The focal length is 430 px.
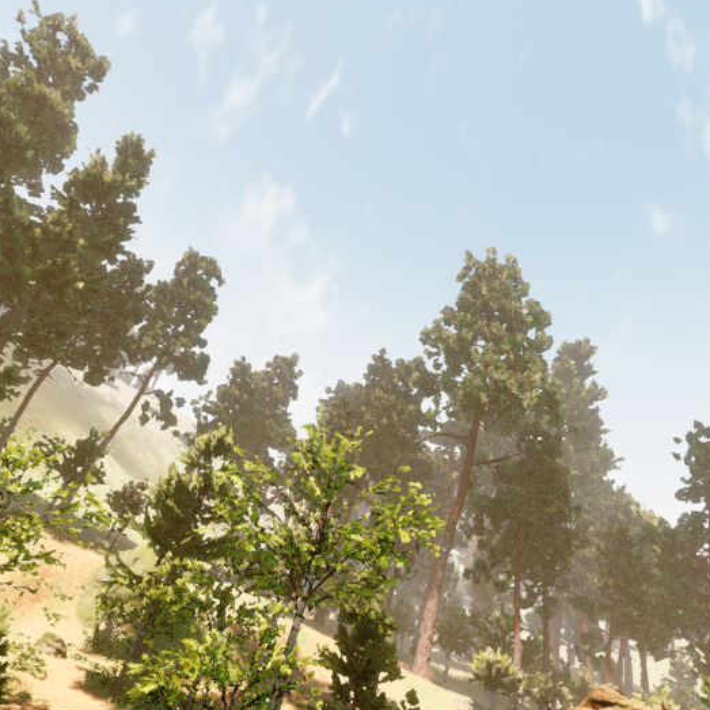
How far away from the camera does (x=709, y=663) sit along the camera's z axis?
44.4 m

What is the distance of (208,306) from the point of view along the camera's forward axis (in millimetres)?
46105

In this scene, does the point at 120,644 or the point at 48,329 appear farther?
the point at 48,329

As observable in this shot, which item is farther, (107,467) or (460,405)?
(107,467)

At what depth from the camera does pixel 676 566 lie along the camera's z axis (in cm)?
5427

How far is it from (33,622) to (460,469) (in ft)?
217

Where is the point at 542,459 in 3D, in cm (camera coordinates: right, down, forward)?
(2176, 1244, 5188)

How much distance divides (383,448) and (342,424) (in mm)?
8245

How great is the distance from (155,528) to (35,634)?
760 centimetres

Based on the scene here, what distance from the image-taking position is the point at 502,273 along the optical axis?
59.2 m

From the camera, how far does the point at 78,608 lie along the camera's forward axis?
2473 cm

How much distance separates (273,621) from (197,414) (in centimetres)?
2798

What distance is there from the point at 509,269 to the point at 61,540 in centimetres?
5942

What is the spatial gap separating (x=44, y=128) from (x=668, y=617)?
77.6m

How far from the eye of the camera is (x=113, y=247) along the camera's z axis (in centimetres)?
3588

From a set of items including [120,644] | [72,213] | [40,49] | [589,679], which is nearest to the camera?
[120,644]

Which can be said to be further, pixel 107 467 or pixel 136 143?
pixel 107 467

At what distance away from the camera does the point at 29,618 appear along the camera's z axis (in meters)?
22.3

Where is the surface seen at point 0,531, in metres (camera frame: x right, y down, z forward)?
(-11.94, 5.96, 13.55)

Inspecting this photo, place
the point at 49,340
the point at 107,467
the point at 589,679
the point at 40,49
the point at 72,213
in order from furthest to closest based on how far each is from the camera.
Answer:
the point at 107,467 > the point at 589,679 > the point at 40,49 > the point at 72,213 > the point at 49,340

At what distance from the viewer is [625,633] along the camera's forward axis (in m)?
63.7

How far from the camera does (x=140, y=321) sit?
4203 cm

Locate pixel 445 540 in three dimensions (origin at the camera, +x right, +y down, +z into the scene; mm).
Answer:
(10063, 21020, 48458)
